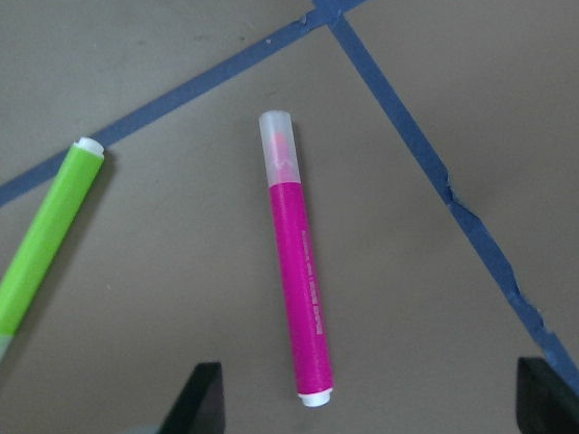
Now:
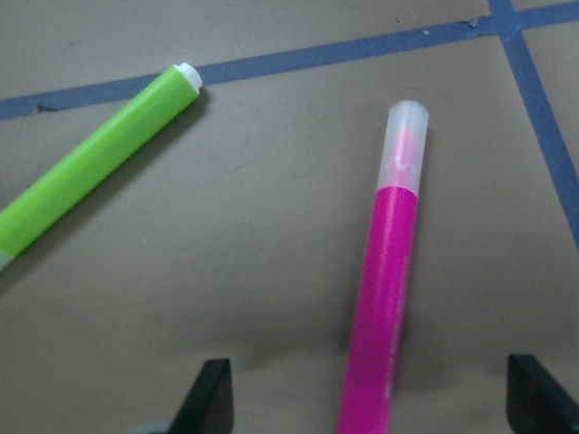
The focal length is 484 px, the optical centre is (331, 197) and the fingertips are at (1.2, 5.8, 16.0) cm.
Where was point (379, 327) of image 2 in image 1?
[299, 290]
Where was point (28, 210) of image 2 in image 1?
[10, 294]
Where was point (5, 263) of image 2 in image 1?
[7, 344]
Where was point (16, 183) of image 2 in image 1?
out of view
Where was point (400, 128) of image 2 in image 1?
[270, 134]
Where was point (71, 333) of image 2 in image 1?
[79, 375]
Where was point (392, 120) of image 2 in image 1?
[263, 128]
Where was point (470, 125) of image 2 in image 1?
[325, 109]
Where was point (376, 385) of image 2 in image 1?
[309, 329]
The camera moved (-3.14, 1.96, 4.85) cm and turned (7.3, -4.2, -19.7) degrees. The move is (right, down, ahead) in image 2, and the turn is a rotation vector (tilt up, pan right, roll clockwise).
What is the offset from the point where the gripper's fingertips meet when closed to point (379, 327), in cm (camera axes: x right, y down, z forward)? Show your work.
Match in image 1: (299, 290)
Lens distortion: small
Corrected for the turn = (299, 290) rotated by (-7.3, 4.2, 19.7) degrees = (292, 343)
Shift in x = 292 - 379 = -87 px
Pixels from centre = 292 - 331 = -39 px
Depth = (focal length * move right - pixels from centre * move ahead) / shift = (484 * (-3.14) - (-39) * 4.85) / (-87) = (-1519.76 - (-189.15)) / (-87) = -1330.61 / (-87) = 15.3 cm
Right of the camera = (x - centre x) * depth / focal length = (379 - 331) * 15.3 / 484 = 1.5 cm
Down from the camera = (y - centre y) * depth / focal length = (327 - 197) * 15.3 / 484 = 4.1 cm
Offset = (right, down, depth) - fingertips = (1.5, 4.1, 15.3) - (1.2, 5.8, 16.0) = (0.3, -1.7, -0.7) cm
Would closing now pinch that exact spot? maybe
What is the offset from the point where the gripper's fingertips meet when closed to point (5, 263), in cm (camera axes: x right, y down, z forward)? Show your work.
Match in image 1: (7, 344)
Lens distortion: small
Corrected for the turn = (7, 344) rotated by (-7.3, 4.2, 19.7) degrees = (7, 291)
Shift in y = 291 - 263 = 28 px
Pixels from centre = 291 - 197 = 94 px
Depth = (focal length * move down - pixels from centre * move ahead) / shift = (484 * 1.96 - 94 * 4.85) / 28 = (948.64 - 455.9) / 28 = 492.74 / 28 = 17.6 cm
Right of the camera = (x - centre x) * depth / focal length = (5 - 331) * 17.6 / 484 = -11.9 cm
Down from the camera = (y - centre y) * depth / focal length = (263 - 197) * 17.6 / 484 = 2.4 cm
Offset = (right, down, depth) - fingertips = (-11.9, 2.4, 17.6) - (1.2, 5.8, 16.0) = (-13.1, -3.4, 1.6) cm
Would closing now pinch that exact spot? no
